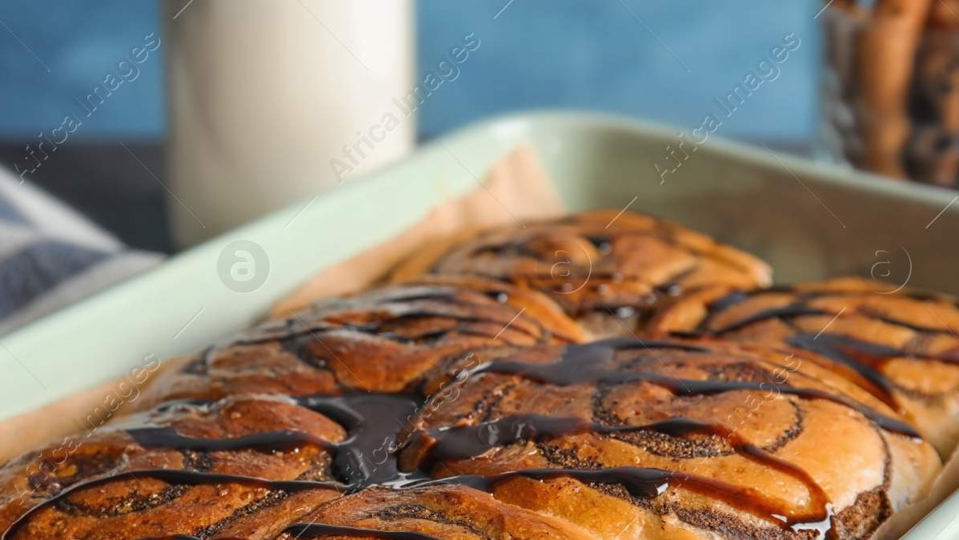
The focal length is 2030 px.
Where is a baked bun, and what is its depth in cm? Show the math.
Position in the image: (689, 465)
Edges: (427, 412), (916, 500)
Span in the image = √((916 − 427)² + (500 − 412)²) = 497 px
Real span ≈ 9.5 cm
Depth = focal length × real span / span in the image = 2030 × 9.5 / 497 = 38.8 cm
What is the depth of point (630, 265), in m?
0.482
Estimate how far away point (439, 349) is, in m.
0.432
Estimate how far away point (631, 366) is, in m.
0.414
